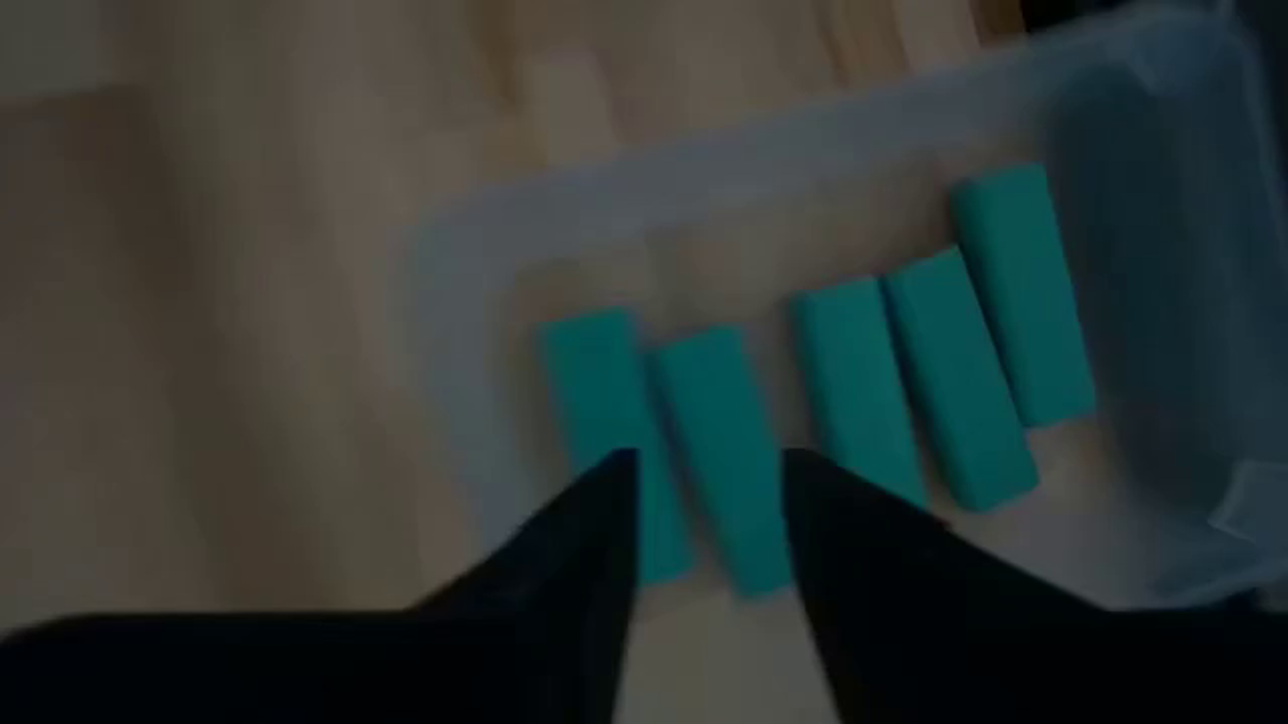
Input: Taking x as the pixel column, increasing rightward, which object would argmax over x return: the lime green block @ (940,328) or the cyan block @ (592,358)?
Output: the lime green block
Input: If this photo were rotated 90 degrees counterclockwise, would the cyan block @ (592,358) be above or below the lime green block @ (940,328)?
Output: below
